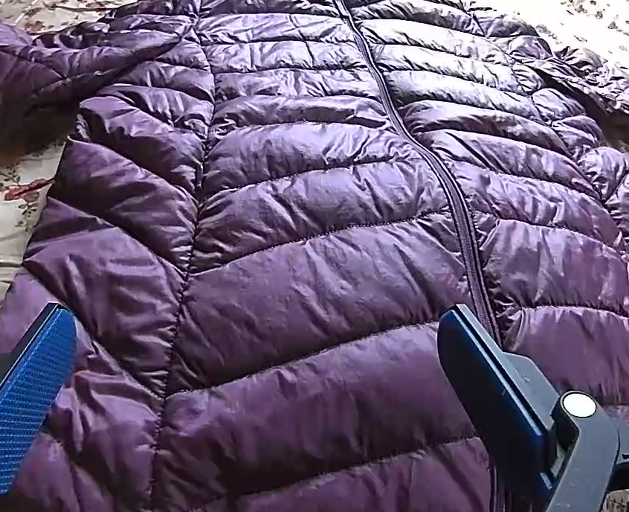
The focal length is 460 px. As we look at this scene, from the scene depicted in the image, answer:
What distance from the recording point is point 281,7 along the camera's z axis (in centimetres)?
42.6

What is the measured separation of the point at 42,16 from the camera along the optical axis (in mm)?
406

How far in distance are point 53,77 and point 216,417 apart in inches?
10.25

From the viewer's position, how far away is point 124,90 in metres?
0.273

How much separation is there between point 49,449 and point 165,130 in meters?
0.187

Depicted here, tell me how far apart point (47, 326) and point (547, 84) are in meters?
0.474

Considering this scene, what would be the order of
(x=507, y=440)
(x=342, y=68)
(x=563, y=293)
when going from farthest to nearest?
1. (x=342, y=68)
2. (x=563, y=293)
3. (x=507, y=440)

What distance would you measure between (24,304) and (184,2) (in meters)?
0.343

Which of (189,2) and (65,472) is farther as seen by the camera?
(189,2)

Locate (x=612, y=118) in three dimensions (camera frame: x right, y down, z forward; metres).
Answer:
(0.305, -0.122, 0.378)

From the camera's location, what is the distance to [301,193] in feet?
0.774

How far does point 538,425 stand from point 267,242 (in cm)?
16.4

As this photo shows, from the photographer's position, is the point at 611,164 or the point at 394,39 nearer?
the point at 611,164

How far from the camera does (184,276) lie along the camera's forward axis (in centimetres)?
21.3

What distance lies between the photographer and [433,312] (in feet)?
0.671

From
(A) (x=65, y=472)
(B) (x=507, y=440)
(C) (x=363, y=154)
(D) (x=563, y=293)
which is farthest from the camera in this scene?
(C) (x=363, y=154)

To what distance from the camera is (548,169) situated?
0.293 m

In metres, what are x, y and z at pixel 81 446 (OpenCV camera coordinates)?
(-0.092, 0.082, 0.161)

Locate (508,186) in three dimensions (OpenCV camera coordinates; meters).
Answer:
(0.124, -0.040, 0.271)

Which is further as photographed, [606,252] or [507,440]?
[606,252]

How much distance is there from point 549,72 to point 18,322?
19.17 inches

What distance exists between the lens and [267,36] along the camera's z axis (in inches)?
15.23

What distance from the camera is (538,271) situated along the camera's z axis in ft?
0.733
